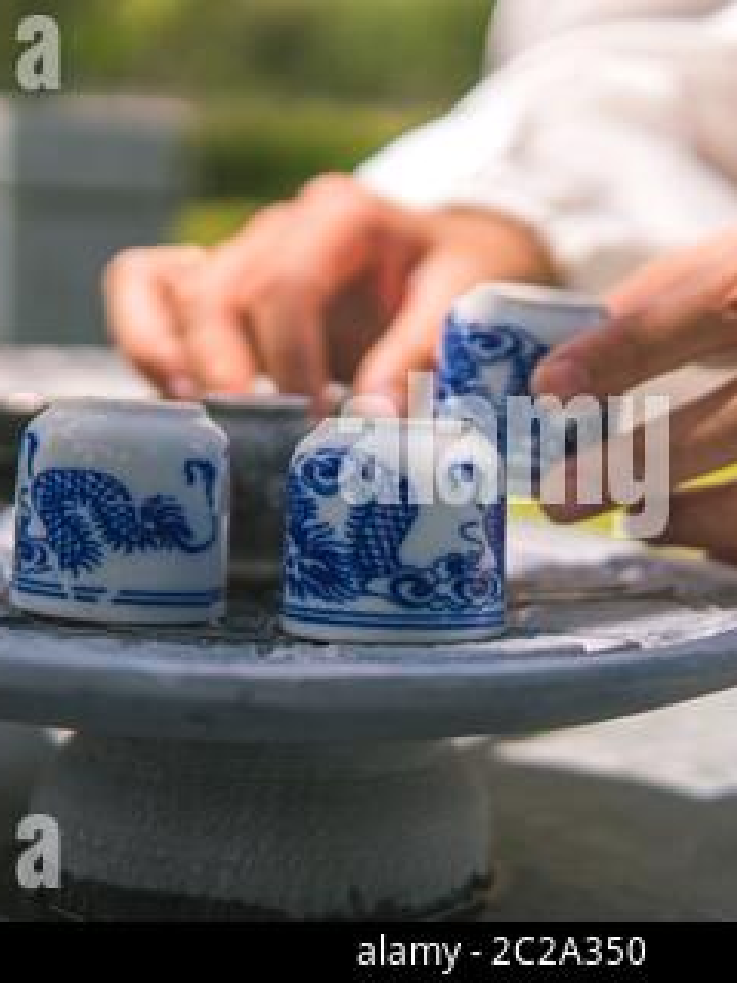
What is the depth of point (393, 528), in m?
0.67
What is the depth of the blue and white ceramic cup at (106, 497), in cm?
67.7
